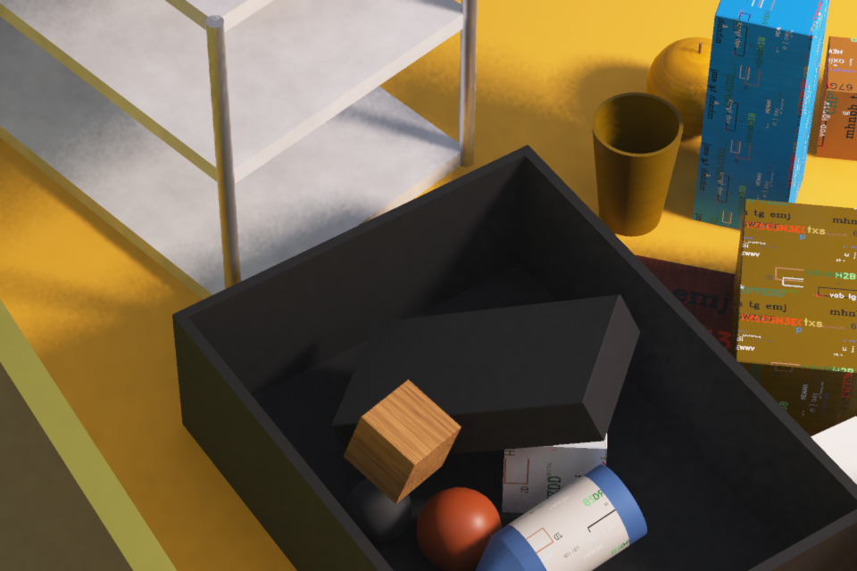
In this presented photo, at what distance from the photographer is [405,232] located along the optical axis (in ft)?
6.676

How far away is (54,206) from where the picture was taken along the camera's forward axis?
7.179 feet

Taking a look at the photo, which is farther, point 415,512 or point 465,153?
point 465,153

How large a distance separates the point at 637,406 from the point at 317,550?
28.8 cm

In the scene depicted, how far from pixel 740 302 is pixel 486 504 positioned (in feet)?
0.779

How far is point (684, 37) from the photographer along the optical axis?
232.0cm

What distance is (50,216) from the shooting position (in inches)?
85.88

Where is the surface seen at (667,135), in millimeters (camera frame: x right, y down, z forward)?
(181, -114, 2141)

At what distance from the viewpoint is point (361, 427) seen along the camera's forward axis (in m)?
1.879

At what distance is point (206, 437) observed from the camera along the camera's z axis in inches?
78.99

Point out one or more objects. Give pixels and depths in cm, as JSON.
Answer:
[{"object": "cube", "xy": [402, 441], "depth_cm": 187.0}, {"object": "box", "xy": [758, 104], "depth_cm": 207.2}]

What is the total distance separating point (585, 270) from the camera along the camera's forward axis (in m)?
2.054

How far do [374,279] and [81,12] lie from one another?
0.299 m

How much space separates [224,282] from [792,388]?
421mm

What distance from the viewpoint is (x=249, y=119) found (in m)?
2.025

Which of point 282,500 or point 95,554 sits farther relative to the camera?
point 282,500

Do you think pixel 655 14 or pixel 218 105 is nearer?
pixel 218 105

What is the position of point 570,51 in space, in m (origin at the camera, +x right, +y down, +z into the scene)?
(0.116, -0.191, 2.308)
